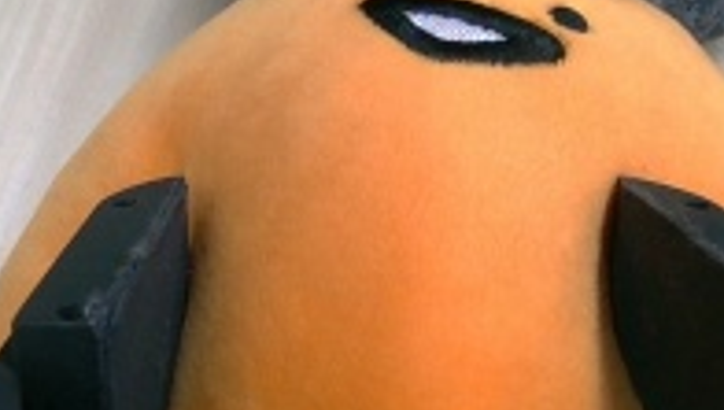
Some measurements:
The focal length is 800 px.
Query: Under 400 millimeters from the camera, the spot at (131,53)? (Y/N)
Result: Y
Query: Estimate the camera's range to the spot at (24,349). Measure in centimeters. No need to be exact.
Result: 6 centimeters
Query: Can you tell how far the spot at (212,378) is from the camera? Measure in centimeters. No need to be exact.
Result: 8 centimeters
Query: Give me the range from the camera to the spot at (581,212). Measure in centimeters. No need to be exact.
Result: 9 centimeters
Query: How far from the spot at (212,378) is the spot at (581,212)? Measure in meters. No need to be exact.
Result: 0.04 meters
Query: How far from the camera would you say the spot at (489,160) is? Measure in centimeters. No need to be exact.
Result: 8 centimeters
